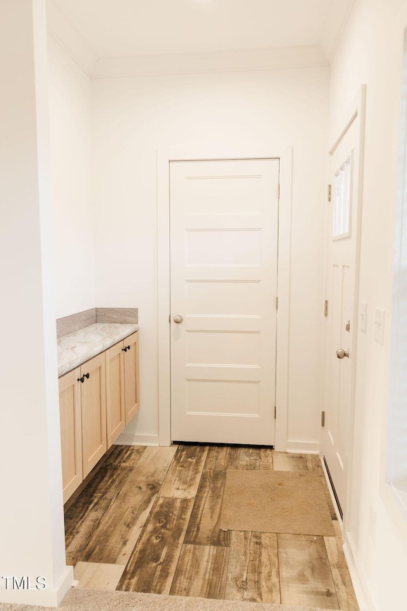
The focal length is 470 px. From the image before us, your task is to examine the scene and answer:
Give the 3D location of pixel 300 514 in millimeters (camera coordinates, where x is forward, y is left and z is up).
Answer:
(2508, -520, -1121)

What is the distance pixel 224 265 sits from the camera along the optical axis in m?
3.35

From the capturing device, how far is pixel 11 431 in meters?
1.78

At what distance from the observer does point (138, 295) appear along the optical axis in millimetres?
3441

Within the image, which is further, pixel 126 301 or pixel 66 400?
pixel 126 301

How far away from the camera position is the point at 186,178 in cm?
332

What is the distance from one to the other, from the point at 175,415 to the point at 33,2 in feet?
8.79

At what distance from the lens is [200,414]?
137 inches

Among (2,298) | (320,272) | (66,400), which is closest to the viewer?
(2,298)

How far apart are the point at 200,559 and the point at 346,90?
2.45 m

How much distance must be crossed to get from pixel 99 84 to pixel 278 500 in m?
3.00

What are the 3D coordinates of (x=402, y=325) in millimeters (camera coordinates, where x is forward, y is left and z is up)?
(1494, -635, -64)

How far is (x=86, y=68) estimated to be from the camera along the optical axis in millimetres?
3199

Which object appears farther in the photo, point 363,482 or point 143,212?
point 143,212

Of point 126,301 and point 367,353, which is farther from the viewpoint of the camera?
point 126,301

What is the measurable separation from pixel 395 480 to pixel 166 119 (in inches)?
107

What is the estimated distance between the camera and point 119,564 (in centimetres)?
210

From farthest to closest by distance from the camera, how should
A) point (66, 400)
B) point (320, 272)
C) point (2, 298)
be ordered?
point (320, 272)
point (66, 400)
point (2, 298)

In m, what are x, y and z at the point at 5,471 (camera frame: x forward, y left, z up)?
(1.80, 0.76, -0.64)

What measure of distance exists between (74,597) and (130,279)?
6.81ft

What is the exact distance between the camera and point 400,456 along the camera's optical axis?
1.50 meters

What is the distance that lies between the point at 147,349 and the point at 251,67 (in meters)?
2.10

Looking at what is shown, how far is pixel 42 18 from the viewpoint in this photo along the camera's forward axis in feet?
5.59
